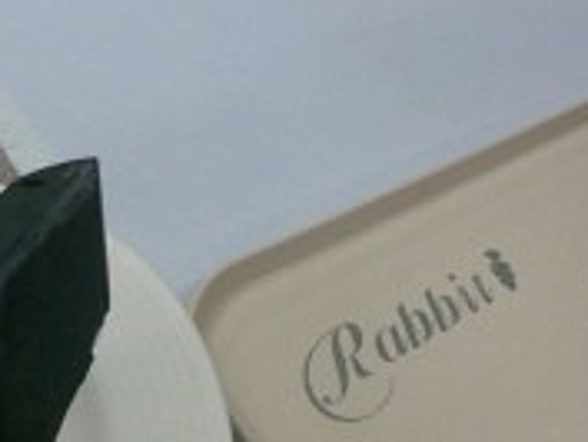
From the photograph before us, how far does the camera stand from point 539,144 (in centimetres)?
34.4

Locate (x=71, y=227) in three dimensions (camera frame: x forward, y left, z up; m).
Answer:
(0.086, 0.026, -0.001)

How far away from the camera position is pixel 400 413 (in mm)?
234

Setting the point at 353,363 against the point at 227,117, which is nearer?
the point at 353,363

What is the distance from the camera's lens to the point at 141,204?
11.47 inches

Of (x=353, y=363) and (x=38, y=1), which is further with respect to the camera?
(x=38, y=1)

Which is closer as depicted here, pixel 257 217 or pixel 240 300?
pixel 240 300

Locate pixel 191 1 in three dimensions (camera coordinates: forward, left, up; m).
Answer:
(0.416, 0.061, 0.130)

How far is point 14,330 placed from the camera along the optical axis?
2.82 inches

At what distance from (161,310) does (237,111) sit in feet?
0.508

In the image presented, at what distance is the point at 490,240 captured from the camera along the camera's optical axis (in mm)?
294

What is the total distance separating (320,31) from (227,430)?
0.903 ft

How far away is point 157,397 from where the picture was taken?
0.195 metres

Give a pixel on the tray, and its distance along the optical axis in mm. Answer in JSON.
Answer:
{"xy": [523, 363], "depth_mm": 252}

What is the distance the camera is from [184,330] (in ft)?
0.676

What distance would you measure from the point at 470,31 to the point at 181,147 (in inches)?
8.26

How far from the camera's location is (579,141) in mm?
353

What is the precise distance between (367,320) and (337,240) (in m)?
0.038
